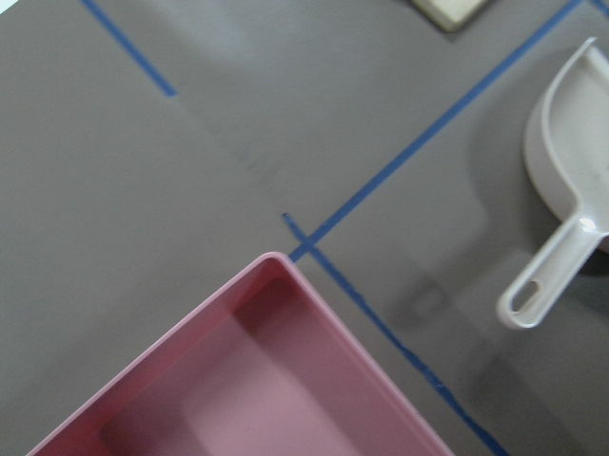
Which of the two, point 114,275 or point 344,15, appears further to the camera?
point 344,15

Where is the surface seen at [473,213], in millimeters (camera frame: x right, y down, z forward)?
(164, -17, 432)

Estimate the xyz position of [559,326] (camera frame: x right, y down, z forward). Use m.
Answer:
(0.240, 0.090, 0.416)

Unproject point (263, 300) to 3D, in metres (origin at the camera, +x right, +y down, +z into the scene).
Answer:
(-0.040, 0.066, 0.418)

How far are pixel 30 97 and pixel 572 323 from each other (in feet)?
1.89

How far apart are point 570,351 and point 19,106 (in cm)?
58.9

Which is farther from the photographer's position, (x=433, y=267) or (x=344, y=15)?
(x=344, y=15)

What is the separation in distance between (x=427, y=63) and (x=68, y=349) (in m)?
0.45

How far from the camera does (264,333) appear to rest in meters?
0.41

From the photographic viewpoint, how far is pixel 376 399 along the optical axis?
1.324 feet

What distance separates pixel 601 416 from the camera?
404 mm

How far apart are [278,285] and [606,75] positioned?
0.39 m

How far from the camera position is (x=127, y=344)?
16.31 inches

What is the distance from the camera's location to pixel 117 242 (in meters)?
0.43

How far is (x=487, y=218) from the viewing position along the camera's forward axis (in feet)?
1.41

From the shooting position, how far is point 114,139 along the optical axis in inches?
17.42

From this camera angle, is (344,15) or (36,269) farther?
(344,15)

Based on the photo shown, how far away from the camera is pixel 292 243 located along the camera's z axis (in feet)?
1.41

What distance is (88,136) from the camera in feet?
1.45

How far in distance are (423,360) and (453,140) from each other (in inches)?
8.56

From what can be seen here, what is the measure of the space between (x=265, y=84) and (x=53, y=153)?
22.2cm
